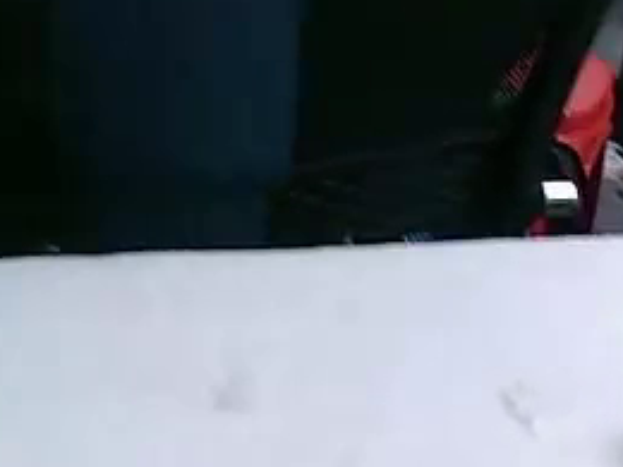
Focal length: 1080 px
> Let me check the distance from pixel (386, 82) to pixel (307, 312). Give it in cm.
Roughly 24.3 cm.
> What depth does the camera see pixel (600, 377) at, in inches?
Roughly 17.2 in.
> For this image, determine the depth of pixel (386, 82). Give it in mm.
Roughly 665 mm.
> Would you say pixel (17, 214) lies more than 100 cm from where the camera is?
No.
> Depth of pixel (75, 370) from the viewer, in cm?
Roughly 41.9 cm.
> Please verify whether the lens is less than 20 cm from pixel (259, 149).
No.
